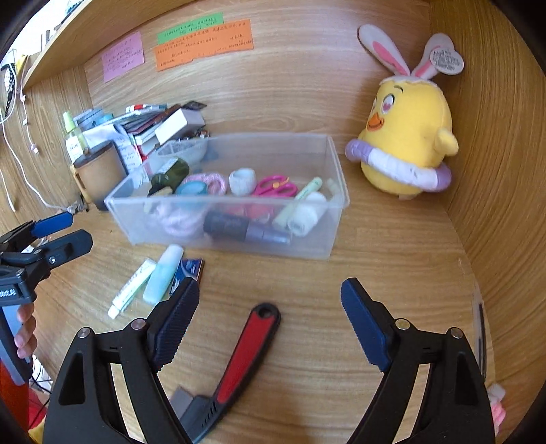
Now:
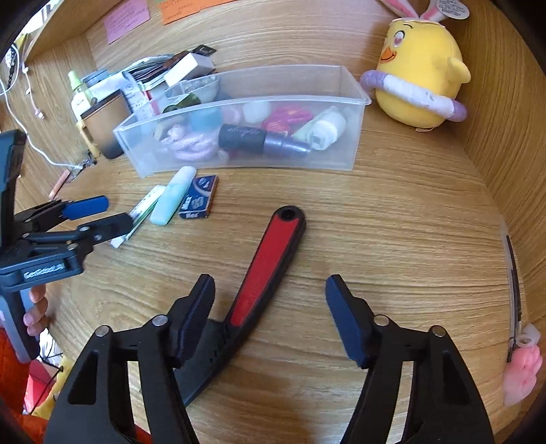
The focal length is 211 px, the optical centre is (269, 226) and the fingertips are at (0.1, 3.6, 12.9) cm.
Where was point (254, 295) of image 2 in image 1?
[236, 378]
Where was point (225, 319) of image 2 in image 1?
[212, 396]
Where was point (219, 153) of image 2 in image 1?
[204, 235]
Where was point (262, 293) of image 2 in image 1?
[243, 377]
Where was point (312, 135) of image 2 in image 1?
[292, 222]
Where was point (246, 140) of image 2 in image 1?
[229, 230]
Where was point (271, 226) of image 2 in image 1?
[250, 322]
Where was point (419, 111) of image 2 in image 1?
[402, 186]
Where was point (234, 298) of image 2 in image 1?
[220, 380]
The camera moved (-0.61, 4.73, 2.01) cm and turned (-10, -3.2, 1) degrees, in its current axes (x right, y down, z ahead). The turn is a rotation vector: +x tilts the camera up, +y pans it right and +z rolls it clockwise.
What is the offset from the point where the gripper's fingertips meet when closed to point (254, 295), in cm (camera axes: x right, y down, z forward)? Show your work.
Same point in image 1: (236, 378)
Lens distortion: too large to triangulate
Estimated depth ~ 11.5 cm
Right of the camera = (x - centre x) * depth / focal length = (254 - 269) * 11.5 / 211 = -0.8 cm
Down from the camera = (y - centre y) * depth / focal length = (295 - 226) * 11.5 / 211 = 3.8 cm
From the fingertips = (right, down, depth) - fingertips = (-0.8, 3.8, 11.5) - (0.1, 3.6, 12.9) = (-0.9, 0.2, -1.4) cm
Between the fingers? yes
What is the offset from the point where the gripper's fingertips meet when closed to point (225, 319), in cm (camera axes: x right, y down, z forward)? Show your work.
Same point in image 1: (212, 396)
Lens distortion: too large to triangulate
Estimated depth ~ 11.0 cm
Right of the camera ~ -2.5 cm
Down from the camera ~ 5.3 cm
From the fingertips = (right, down, depth) - fingertips = (-2.5, 5.3, 11.0) - (0.1, 3.6, 12.9) = (-2.6, 1.7, -1.9) cm
Between the fingers? maybe
